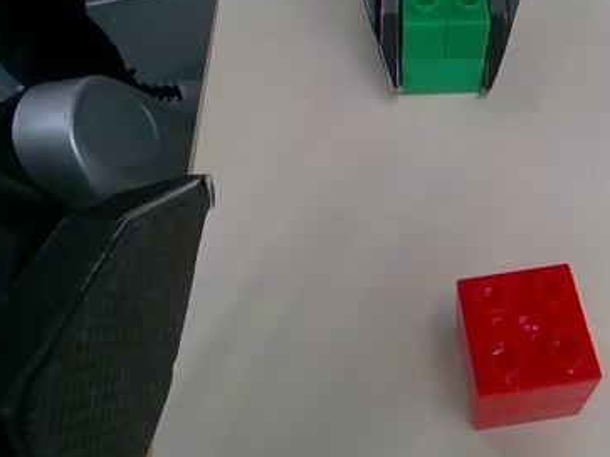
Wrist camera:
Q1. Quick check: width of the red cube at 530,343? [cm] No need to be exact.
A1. 3 cm

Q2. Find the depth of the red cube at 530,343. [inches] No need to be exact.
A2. 6 in

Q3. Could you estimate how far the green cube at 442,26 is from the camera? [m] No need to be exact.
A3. 0.22 m

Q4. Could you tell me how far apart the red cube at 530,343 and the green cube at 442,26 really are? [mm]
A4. 109 mm

